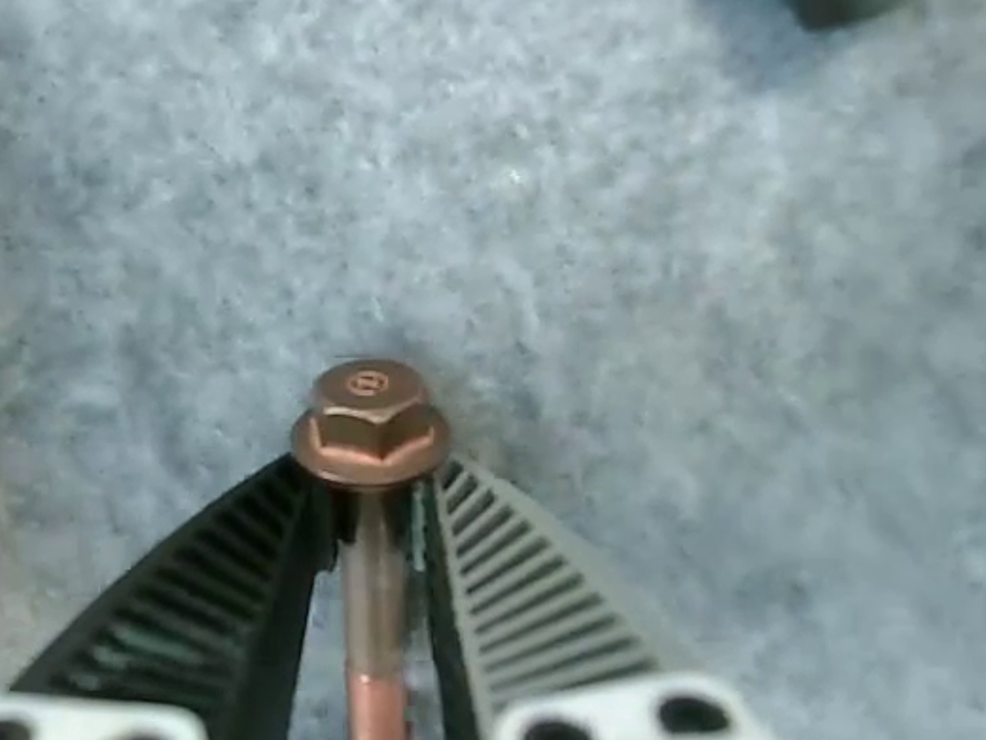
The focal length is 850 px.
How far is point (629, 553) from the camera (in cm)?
12.4
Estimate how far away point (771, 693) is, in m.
0.132
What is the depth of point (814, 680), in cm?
13.0
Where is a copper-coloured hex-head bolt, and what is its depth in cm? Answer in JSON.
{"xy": [371, 432], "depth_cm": 10.2}
